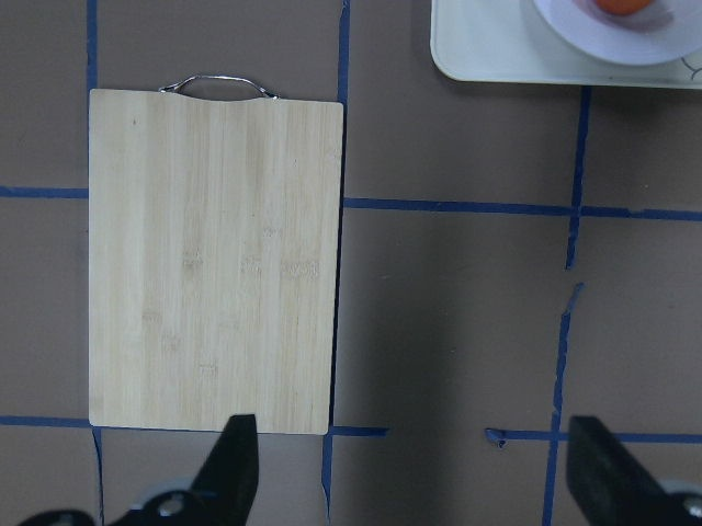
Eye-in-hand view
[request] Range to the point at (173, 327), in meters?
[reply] 0.508 m
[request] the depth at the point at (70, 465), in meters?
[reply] 0.531 m
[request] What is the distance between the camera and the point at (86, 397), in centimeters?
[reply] 52.2 cm
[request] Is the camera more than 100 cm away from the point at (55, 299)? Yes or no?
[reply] no
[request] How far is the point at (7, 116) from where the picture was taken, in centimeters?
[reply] 49.0 cm
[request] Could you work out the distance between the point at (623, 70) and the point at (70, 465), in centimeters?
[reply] 68.8 cm
